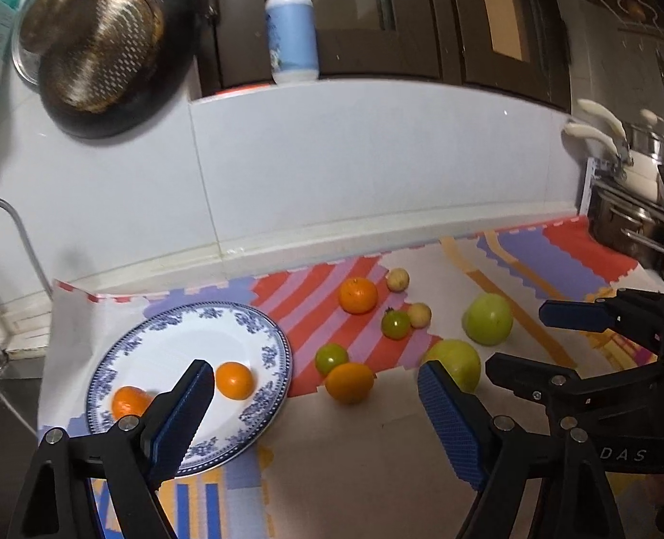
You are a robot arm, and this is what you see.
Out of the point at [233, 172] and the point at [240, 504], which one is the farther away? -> the point at [233, 172]
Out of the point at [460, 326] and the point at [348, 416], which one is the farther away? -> the point at [460, 326]
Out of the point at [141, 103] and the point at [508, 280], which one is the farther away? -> the point at [508, 280]
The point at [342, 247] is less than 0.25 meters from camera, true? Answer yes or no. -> no
